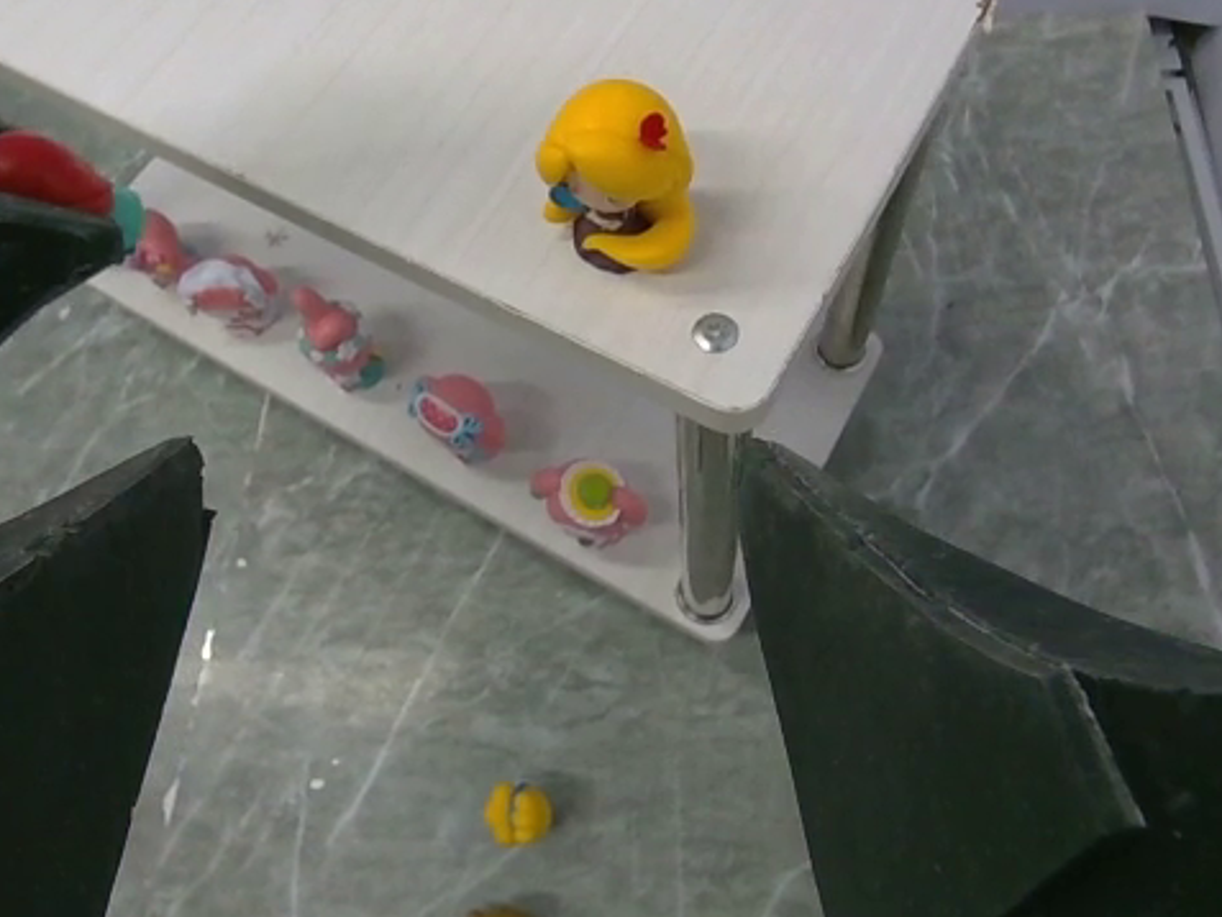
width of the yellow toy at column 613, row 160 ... 0.037 meters
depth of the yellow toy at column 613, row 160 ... 0.237 meters
